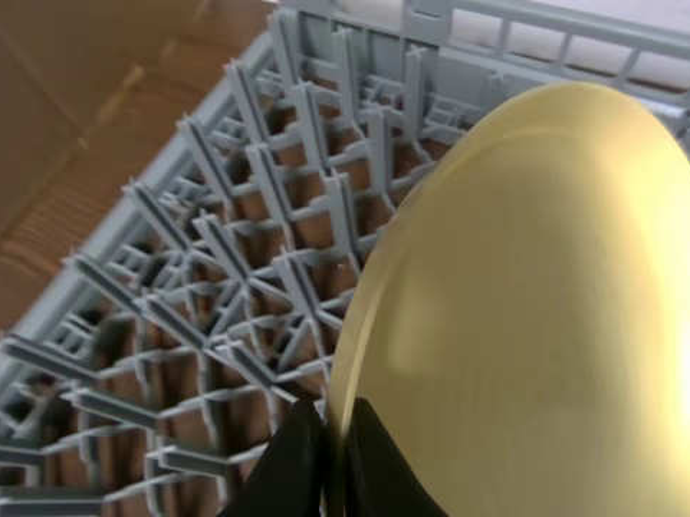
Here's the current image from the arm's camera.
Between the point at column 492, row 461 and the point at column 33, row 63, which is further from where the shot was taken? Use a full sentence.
Between the point at column 33, row 63 and the point at column 492, row 461, the one lying at greater depth is the point at column 33, row 63.
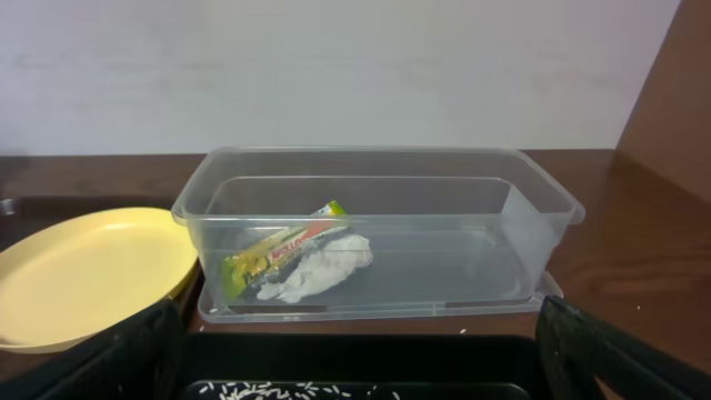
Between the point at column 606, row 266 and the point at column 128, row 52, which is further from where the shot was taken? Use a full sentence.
Between the point at column 128, row 52 and the point at column 606, row 266, the one lying at greater depth is the point at column 128, row 52.
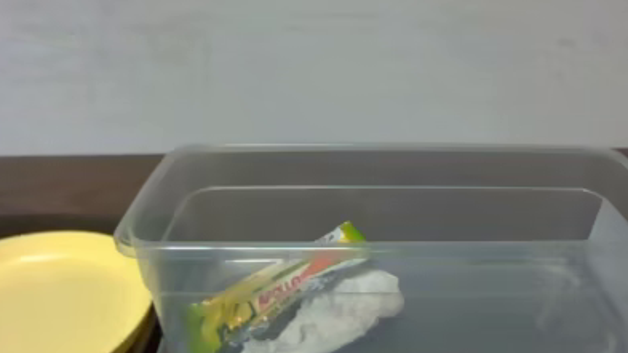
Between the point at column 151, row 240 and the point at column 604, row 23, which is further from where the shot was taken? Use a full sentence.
Between the point at column 604, row 23 and the point at column 151, row 240, the one lying at greater depth is the point at column 604, row 23.
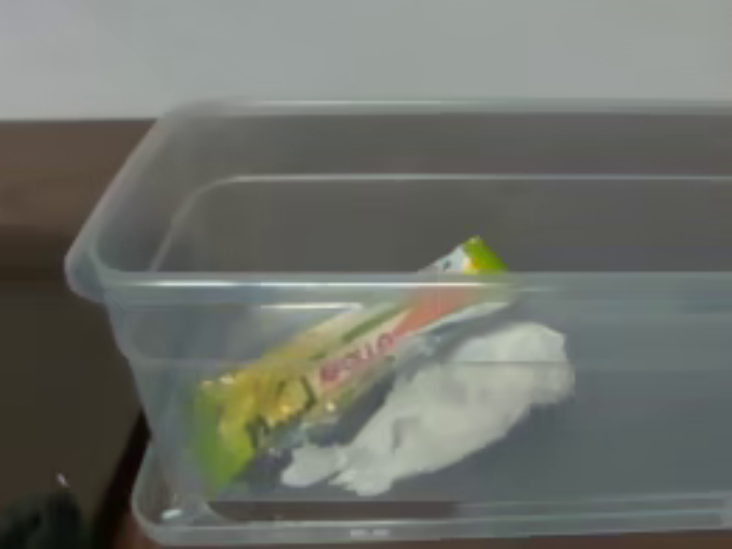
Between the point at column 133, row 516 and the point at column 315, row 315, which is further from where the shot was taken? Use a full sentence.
Between the point at column 315, row 315 and the point at column 133, row 516, the one lying at greater depth is the point at column 133, row 516.
